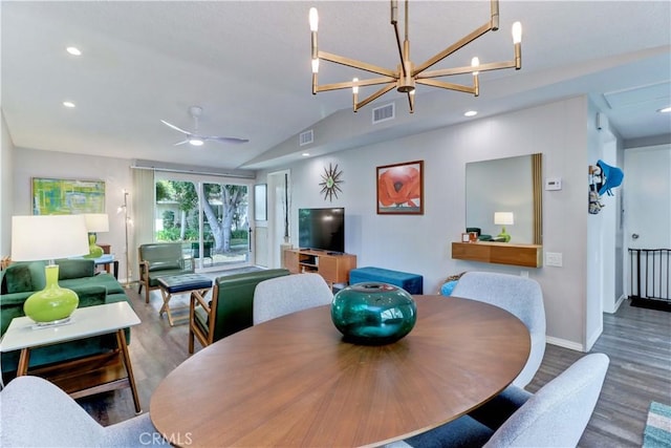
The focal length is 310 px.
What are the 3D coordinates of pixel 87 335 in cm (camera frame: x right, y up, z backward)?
(-155, -69, -197)

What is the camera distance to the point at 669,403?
217 centimetres

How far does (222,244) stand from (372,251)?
4282 millimetres

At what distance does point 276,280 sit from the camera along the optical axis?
1915 mm

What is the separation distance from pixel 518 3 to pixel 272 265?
674 centimetres

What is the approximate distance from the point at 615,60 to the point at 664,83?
774 millimetres

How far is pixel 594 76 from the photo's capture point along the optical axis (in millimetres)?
2582

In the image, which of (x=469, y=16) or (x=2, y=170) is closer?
(x=469, y=16)

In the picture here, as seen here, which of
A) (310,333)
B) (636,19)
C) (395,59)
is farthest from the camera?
(395,59)

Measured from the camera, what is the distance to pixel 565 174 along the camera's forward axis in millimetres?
3086

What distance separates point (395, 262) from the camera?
4723 mm

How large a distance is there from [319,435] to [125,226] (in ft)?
23.2

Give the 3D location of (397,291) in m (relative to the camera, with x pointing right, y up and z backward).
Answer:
(0.26, -0.28, -1.32)

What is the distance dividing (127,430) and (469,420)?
1.21 metres

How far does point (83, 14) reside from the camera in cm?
253

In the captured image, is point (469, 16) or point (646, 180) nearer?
point (469, 16)

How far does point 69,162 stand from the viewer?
586 cm

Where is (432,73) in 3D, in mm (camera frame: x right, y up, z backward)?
(513, 793, -1663)

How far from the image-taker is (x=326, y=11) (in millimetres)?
2271

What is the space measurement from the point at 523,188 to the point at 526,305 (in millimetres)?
2029

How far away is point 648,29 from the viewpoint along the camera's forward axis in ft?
6.92

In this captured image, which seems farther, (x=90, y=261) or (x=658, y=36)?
(x=90, y=261)

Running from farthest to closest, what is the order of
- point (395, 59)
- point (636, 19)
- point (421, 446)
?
point (395, 59)
point (636, 19)
point (421, 446)
